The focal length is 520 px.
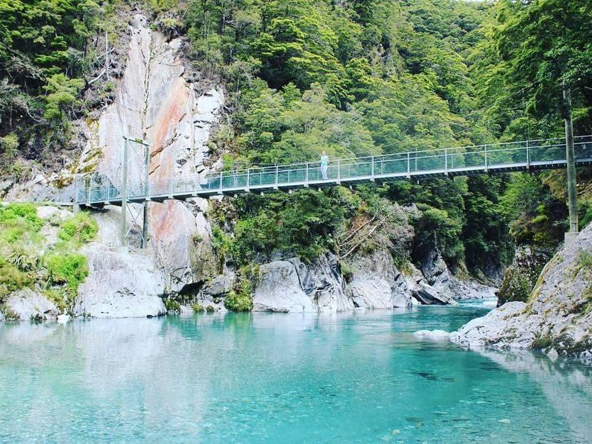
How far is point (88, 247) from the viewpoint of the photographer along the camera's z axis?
856 inches

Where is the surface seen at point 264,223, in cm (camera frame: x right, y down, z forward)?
(-154, 5, 2575)

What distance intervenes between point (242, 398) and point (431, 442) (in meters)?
3.05

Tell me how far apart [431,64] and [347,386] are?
42.8 meters

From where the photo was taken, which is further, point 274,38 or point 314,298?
point 274,38

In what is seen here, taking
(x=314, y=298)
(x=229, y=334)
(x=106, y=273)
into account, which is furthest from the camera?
(x=314, y=298)

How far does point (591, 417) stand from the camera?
651cm

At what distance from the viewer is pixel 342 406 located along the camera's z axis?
7261 millimetres

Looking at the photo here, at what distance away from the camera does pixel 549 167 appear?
17430 mm

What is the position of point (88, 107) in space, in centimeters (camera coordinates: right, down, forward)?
(-1138, -627, 2854)

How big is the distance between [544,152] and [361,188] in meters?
13.0

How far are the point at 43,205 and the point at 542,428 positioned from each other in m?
22.4

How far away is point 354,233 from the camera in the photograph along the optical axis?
95.8ft

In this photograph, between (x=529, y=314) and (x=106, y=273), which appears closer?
(x=529, y=314)

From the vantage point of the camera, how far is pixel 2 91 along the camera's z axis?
87.5ft

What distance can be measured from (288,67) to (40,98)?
48.3 feet

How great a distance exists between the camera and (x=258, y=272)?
24640mm

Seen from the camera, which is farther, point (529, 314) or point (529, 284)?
point (529, 284)

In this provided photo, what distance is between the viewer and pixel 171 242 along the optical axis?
24878mm

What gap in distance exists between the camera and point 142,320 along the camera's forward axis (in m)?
19.4

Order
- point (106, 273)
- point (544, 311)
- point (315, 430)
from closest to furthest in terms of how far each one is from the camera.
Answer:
point (315, 430)
point (544, 311)
point (106, 273)

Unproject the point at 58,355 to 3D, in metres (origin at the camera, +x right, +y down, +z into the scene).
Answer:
(-4.98, 2.80, 10.93)

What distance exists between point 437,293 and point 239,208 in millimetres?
12793
